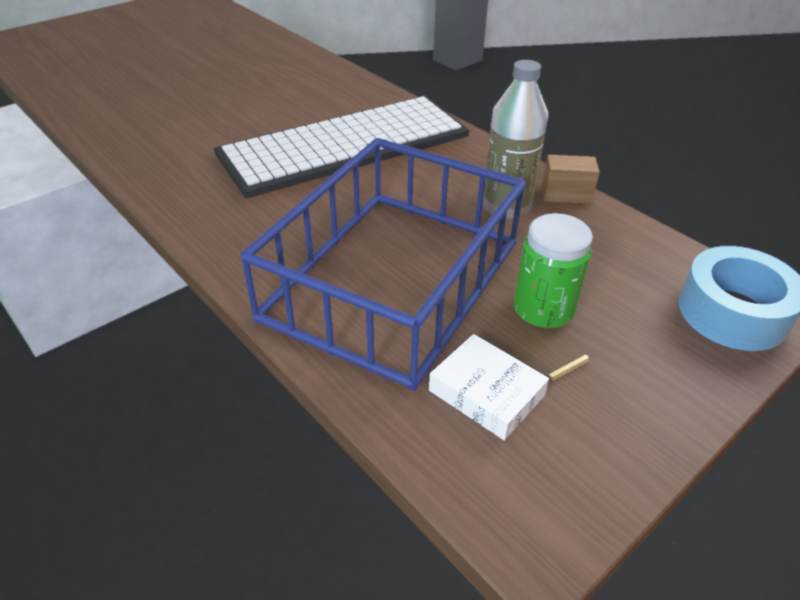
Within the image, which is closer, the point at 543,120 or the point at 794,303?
the point at 794,303

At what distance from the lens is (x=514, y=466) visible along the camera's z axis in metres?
0.579

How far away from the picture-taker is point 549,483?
56.7 centimetres

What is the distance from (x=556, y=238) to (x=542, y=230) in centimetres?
1.7

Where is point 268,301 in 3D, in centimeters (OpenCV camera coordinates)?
(-14.3, 0.2, 71.4)

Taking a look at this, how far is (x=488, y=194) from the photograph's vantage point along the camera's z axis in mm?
848

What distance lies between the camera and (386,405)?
24.67 inches

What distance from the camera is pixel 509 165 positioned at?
801mm

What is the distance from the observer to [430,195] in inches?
35.01

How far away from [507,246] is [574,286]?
143 millimetres

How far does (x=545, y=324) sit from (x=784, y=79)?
2.737m

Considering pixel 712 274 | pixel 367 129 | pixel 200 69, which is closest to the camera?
pixel 712 274

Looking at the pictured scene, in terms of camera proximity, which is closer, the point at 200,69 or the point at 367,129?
the point at 367,129

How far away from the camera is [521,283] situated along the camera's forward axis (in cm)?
68.7

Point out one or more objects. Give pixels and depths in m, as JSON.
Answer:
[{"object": "keyboard", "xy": [334, 144], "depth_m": 0.953}, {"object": "block", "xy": [570, 179], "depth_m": 0.855}]

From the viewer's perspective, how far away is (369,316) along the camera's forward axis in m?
0.603

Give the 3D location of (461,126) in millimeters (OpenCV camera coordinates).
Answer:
(94, -265, 1003)

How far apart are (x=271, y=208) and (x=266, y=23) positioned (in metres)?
0.661
